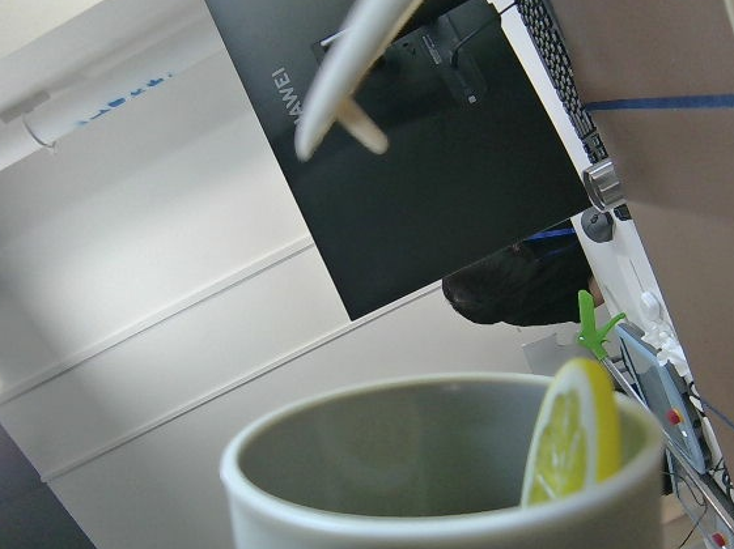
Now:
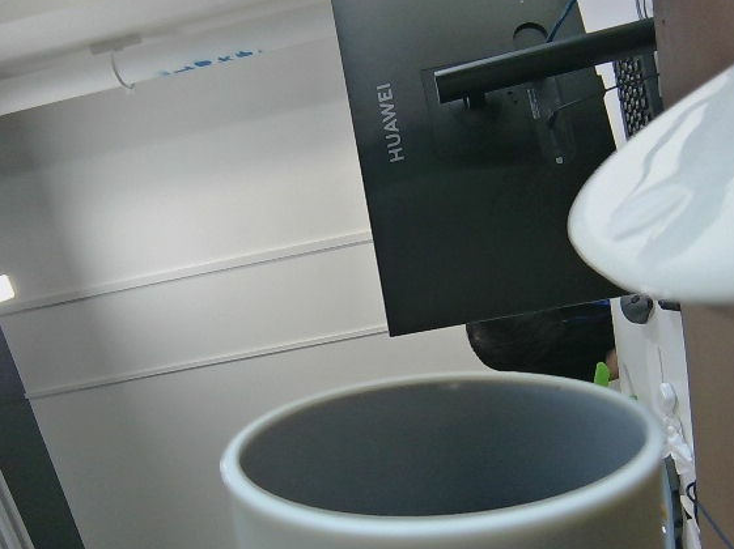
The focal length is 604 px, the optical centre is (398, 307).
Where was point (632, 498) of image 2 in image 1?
on the gripper
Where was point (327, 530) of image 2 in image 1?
on the gripper
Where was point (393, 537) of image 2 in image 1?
on the gripper
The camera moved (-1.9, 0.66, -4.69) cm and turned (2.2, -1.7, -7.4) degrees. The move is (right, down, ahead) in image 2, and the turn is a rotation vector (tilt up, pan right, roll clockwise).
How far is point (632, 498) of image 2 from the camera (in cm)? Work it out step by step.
Same point in image 1: it moves with the camera, so can't triangulate
Depth by eye ≈ 9.2 cm
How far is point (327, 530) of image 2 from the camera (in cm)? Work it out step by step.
Same point in image 1: it moves with the camera, so can't triangulate
Depth by eye ≈ 9.4 cm
